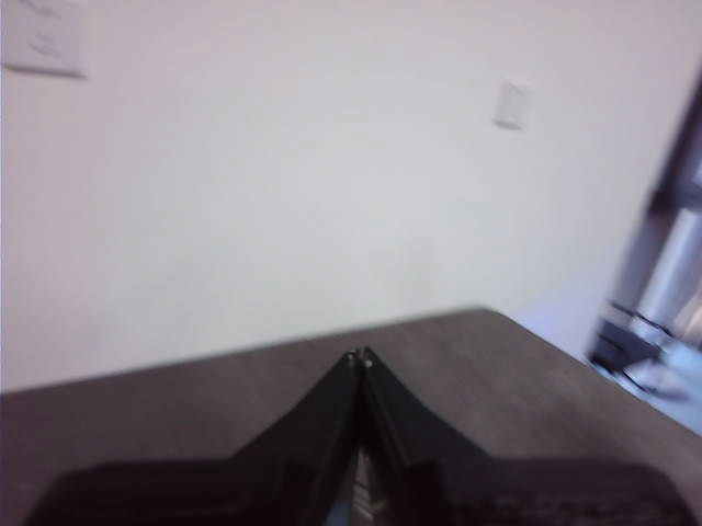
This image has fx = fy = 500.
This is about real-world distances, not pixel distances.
1. How far is point (338, 88) located from point (26, 190)?
about 477 mm
2. Need the farther of point (26, 190) and point (240, 262) from the camera.
point (240, 262)
3. What depth would a depth sensor at the camera report for point (338, 88)?
about 827 mm
4. please estimate depth for point (467, 409)
about 873 mm
5. Along the viewing direction, how far away is point (620, 430)?
about 893 mm
